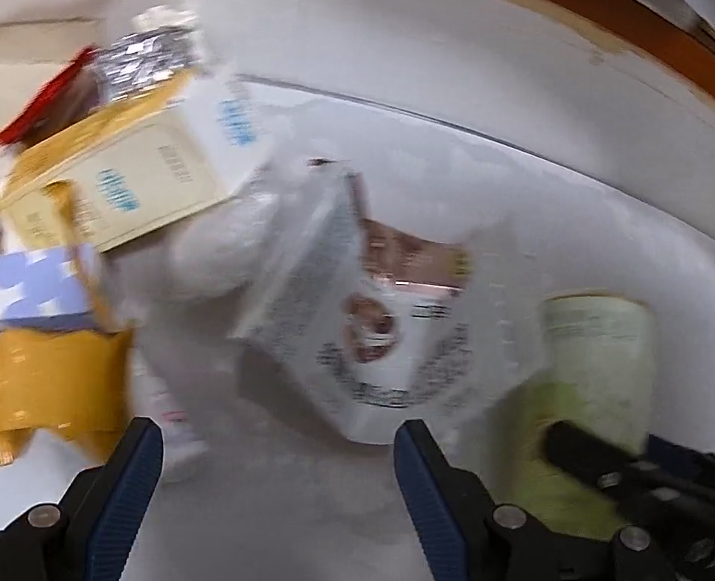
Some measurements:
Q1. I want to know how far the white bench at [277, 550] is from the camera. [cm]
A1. About 16.7 cm from the camera.

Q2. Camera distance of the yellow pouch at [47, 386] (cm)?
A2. 14.4 cm.

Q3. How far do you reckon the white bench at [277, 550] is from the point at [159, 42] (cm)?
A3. Looks like 25.4 cm.

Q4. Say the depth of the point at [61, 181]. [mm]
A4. It's 164 mm away.

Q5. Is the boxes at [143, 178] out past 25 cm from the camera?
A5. no

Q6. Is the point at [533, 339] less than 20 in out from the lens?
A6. yes

